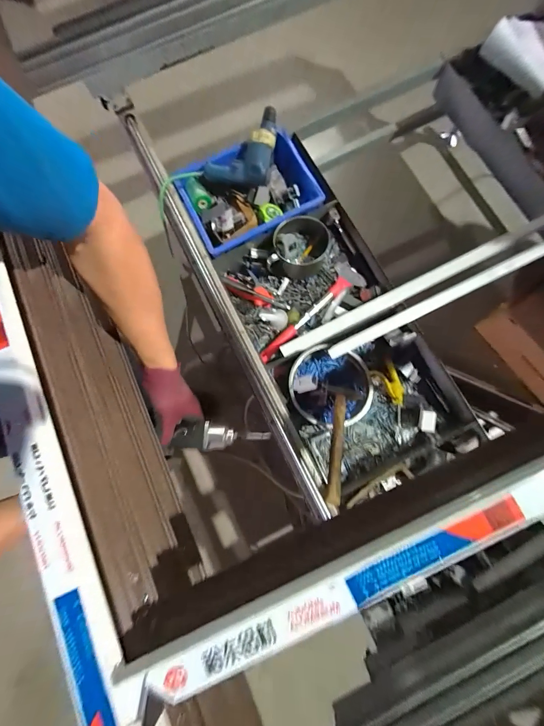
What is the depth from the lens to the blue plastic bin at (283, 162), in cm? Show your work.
Edge pixels: (190, 220), (305, 164)
Actual size across the line of sight ≈ 35.2 cm
Size in the image = √((305 - 190)² + (220 - 164)²) = 128 px
Focal length ≈ 300 px
Distance from the camera = focal length × actual size / size in the image = 300 × 35.2 / 128 = 82.5 cm
